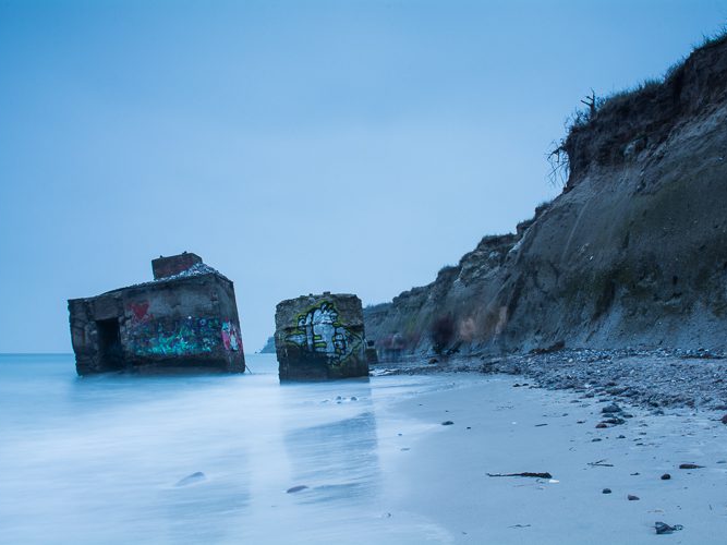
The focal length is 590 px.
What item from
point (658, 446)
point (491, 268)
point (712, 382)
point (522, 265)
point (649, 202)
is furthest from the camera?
point (491, 268)

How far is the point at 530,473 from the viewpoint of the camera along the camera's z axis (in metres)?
2.82

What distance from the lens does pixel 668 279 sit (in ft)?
35.5

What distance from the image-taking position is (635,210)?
12994 millimetres

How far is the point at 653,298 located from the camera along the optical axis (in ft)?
36.2

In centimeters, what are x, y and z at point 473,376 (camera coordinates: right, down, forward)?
(197, 186, 1049)

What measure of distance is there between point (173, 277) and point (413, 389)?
1137 cm

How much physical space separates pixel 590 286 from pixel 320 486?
11.9 metres

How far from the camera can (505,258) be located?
21.9m

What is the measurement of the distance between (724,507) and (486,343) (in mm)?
18664

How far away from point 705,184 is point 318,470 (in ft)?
33.2

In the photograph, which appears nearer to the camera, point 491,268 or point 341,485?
point 341,485

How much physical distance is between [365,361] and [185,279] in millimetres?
7713

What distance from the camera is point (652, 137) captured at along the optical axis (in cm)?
1456

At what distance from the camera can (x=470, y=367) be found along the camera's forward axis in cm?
1301

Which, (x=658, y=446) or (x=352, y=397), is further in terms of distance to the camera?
(x=352, y=397)

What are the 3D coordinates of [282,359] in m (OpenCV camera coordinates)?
(-1.81, 1.95, 13.31)

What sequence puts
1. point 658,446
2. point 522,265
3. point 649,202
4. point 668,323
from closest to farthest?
point 658,446 → point 668,323 → point 649,202 → point 522,265

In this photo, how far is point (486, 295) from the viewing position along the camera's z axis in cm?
2437

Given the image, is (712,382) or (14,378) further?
(14,378)

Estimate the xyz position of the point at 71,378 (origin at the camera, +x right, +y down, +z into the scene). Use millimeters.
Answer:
(-9432, 3434, 19250)

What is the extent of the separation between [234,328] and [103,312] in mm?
4124

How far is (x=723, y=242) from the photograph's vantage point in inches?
382
